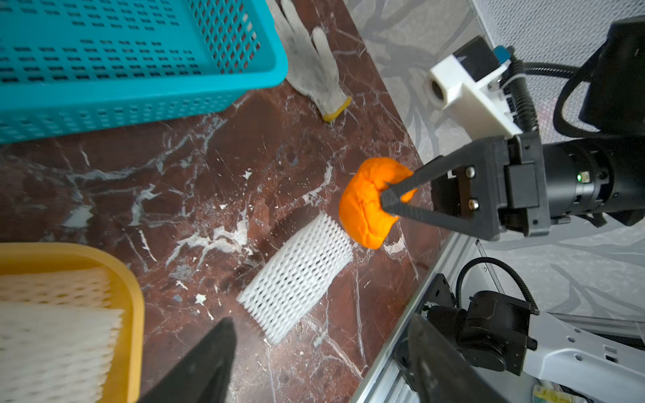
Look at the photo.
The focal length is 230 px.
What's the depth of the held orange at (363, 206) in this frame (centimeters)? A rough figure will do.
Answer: 19 cm.
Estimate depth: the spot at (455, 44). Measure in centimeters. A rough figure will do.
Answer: 48 cm.
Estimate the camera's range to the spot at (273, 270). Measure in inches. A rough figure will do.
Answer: 10 in.
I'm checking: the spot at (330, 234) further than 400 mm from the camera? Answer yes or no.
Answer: No.
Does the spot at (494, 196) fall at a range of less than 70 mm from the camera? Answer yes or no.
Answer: No.
